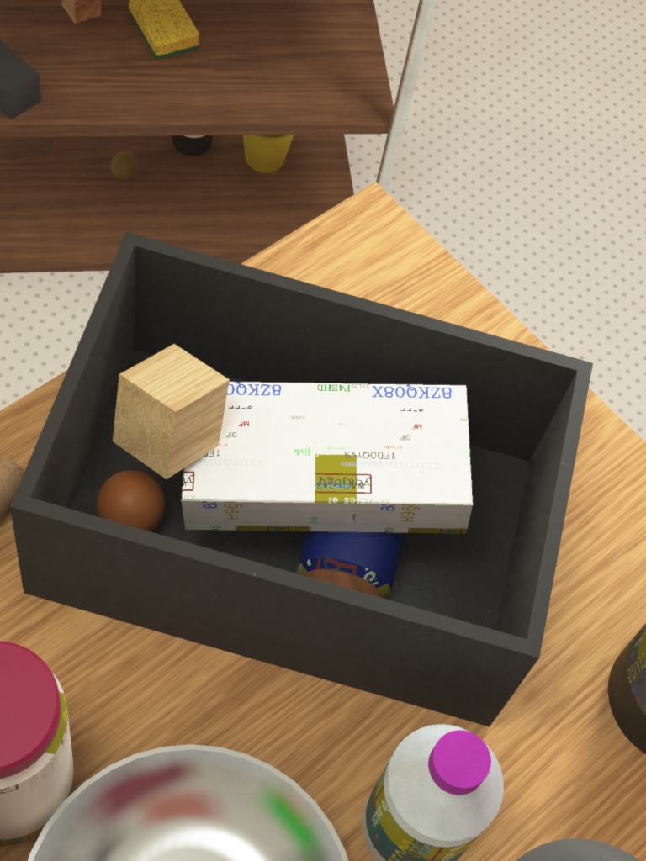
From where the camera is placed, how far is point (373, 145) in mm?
2143

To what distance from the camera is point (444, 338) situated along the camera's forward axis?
859mm

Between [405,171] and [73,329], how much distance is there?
57.5cm

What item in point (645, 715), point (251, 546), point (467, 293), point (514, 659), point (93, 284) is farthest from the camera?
point (93, 284)

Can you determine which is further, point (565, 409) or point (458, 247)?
point (458, 247)

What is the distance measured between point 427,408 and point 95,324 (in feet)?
0.68

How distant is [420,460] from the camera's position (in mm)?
826

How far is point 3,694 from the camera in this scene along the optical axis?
27.12 inches

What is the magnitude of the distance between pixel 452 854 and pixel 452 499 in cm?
19.8

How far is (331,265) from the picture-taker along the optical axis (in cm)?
102.0

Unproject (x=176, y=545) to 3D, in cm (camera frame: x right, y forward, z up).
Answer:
(-8.0, 76.2, -6.3)

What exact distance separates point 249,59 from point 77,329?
43.3cm

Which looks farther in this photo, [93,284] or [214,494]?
[93,284]

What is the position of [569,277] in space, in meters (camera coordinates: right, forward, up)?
(0.366, 2.061, 0.226)

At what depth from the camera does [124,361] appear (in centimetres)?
93.8

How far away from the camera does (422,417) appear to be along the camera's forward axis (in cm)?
84.2

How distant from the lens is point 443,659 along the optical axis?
0.79m
